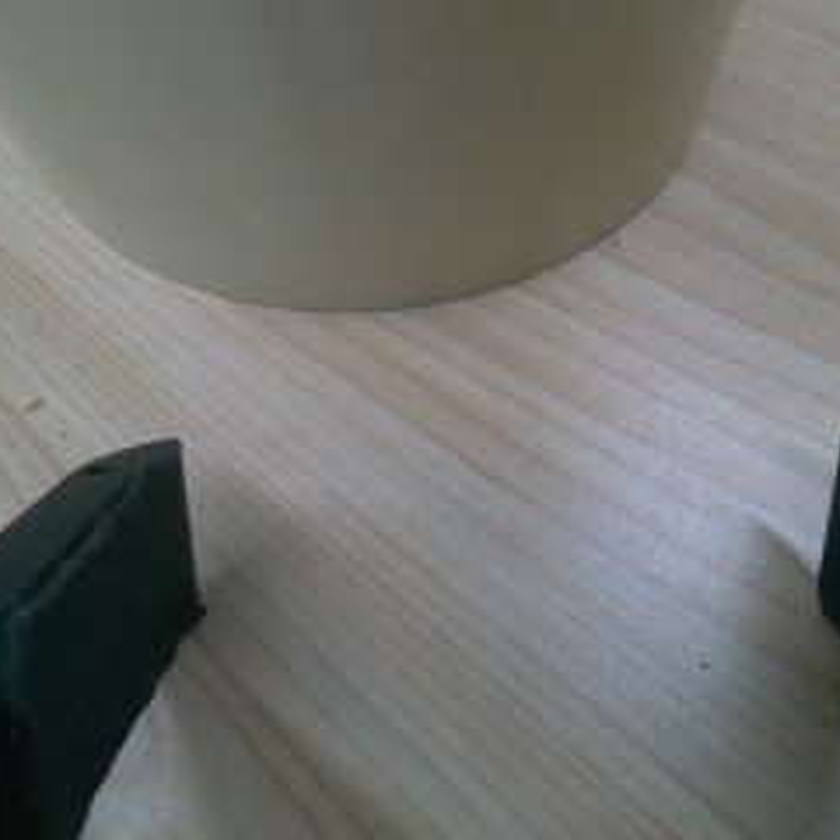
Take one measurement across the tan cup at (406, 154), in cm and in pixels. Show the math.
True size: about 10.4 cm
Opposite edges: (29, 154), (680, 154)
Apparent size = 680 - 29 = 651 px
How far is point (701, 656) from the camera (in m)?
0.095
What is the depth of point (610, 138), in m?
0.108
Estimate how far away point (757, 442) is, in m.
0.110
